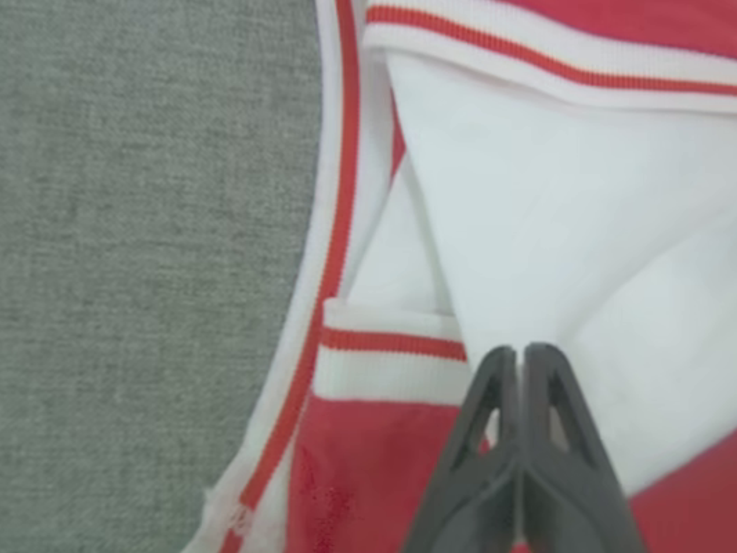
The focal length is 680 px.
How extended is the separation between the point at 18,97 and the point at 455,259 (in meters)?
0.093

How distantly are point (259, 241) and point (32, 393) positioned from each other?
0.163 ft

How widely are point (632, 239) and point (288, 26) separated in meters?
0.093

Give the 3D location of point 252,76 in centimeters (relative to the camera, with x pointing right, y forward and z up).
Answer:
(-2.4, 16.1, 4.4)

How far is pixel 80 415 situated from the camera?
0.133 m

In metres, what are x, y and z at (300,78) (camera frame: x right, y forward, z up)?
(-0.014, 0.162, 0.044)

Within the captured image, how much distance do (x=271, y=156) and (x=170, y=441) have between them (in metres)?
0.063

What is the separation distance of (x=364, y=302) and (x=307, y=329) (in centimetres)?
1.3

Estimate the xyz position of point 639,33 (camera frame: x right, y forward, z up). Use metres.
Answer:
(0.062, 0.153, 0.057)

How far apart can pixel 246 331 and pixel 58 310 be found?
0.033 m

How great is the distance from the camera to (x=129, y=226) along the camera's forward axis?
14.6cm

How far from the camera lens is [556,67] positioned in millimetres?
149

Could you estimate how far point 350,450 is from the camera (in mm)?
130

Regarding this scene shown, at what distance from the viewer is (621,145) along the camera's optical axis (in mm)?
146

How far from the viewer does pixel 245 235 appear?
14.8cm

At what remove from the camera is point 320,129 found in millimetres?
158

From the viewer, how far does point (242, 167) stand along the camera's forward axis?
6.02 inches

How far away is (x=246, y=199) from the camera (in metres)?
0.151
